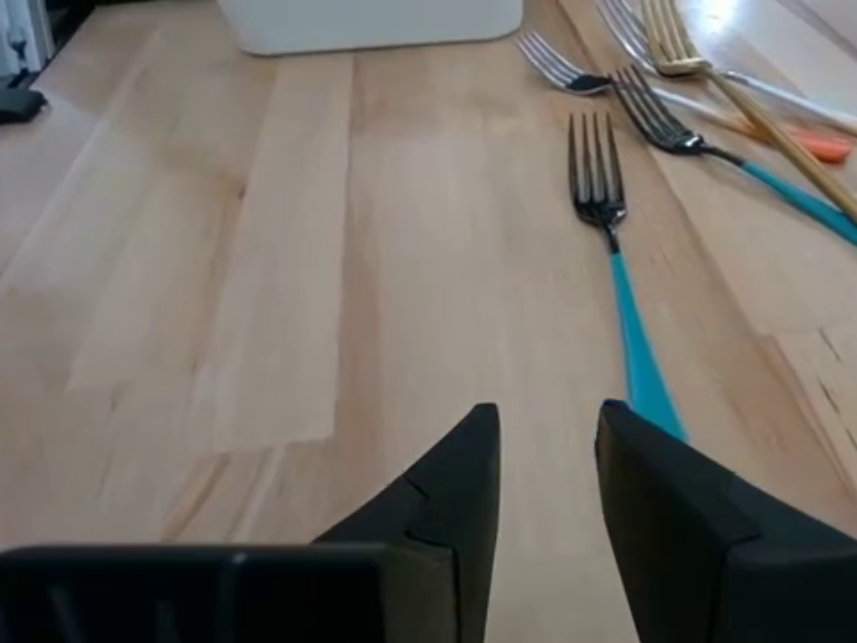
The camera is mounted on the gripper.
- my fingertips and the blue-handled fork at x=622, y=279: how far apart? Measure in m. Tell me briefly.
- The distance separating the blue-handled fork at x=622, y=279 from the fingertips is 0.112 m.
